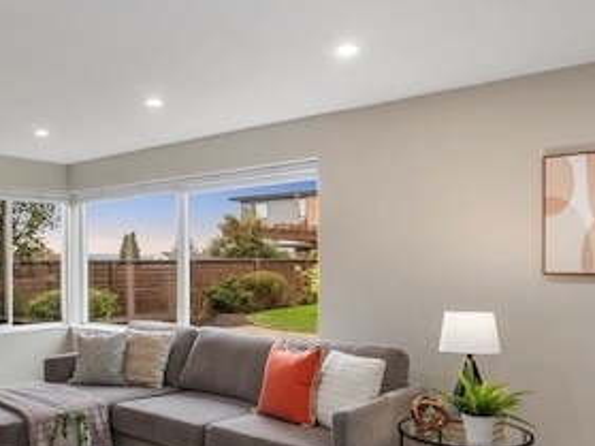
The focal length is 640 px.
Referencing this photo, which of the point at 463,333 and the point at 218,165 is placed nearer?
the point at 463,333

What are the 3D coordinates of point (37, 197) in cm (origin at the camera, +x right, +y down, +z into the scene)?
(-259, -26, 605)

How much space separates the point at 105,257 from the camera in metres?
6.27

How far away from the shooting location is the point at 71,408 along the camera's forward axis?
3651 mm

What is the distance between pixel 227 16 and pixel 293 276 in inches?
99.7

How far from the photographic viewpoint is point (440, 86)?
3.91 m

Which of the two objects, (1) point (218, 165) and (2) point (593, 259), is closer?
(2) point (593, 259)

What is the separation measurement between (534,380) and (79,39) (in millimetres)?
2936

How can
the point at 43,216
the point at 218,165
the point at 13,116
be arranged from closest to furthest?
the point at 13,116 < the point at 218,165 < the point at 43,216

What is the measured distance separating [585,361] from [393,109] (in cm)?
182

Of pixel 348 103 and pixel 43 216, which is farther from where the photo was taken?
pixel 43 216

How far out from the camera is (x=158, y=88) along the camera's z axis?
12.2 ft

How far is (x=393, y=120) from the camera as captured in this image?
166 inches

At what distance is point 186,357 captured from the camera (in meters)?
4.52

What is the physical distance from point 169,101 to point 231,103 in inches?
15.6

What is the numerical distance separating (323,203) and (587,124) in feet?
5.35

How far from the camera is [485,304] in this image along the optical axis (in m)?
3.81

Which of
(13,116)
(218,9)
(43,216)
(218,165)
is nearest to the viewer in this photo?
(218,9)

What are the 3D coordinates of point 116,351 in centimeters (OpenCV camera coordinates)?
(-135, 94, 451)

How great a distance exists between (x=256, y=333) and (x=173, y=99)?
197 cm

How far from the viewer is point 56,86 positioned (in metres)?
3.58

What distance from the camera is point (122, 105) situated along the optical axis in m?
4.09

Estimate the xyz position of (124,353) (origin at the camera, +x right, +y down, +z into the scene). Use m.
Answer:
(-1.29, 0.96, 4.53)
